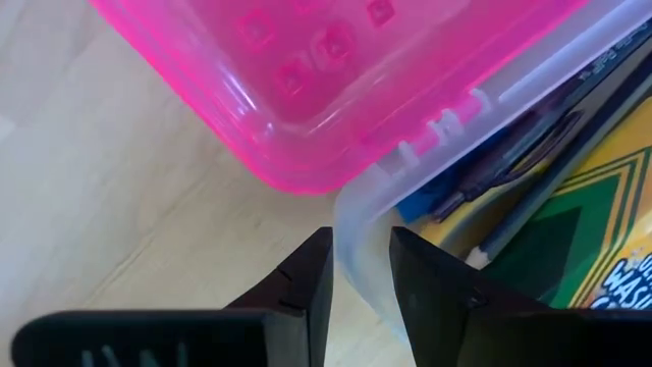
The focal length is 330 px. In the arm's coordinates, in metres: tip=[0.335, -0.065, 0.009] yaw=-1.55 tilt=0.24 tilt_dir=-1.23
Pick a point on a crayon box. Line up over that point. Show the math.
Crayon box: at (591, 245)
Going straight down, the gripper lands at: (347, 228)
Gap right in the image ≈ 0.063 m
Gap up in the image ≈ 0.005 m (measured parallel to the ground, though from here the point appears below the landing spot)
Image right, in the arm's axes = (cos(yaw), sin(yaw)) = (cos(-1.55), sin(-1.55)) = (0.021, -1.000)
Image up, in the arm's axes = (-sin(yaw), cos(yaw)) = (1.000, 0.021)
Move = gap right × image right + gap up × image up = 0.063 × (0.021, -1.000) + 0.005 × (1.000, 0.021) = (0.006, -0.063) m
Target = tip + move = (0.335, -0.065) + (0.006, -0.063) = (0.341, -0.128) m
Length of the move = √(0.006² + (-0.063)²) = 0.063 m
Lined up already (within 0.02 m)? 0.063 ≥ 0.02, so no
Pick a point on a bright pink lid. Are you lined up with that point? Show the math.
Bright pink lid: at (336, 83)
Going straight down, the gripper lands at: (347, 228)
Gap right in the image ≈ -0.005 m
Gap up in the image ≈ 0.052 m
Image right, in the arm's axes = (cos(yaw), sin(yaw)) = (cos(-1.55), sin(-1.55)) = (0.021, -1.000)
Image up, in the arm's axes = (-sin(yaw), cos(yaw)) = (1.000, 0.021)
Move = gap right × image right + gap up × image up = -0.005 × (0.021, -1.000) + 0.052 × (1.000, 0.021) = (0.052, 0.006) m
Target = tip + move = (0.335, -0.065) + (0.052, 0.006) = (0.387, -0.059) m
Length of the move = √(0.052² + 0.006²) = 0.052 m
Lined up (within 0.02 m)? 0.052 ≥ 0.02, so no
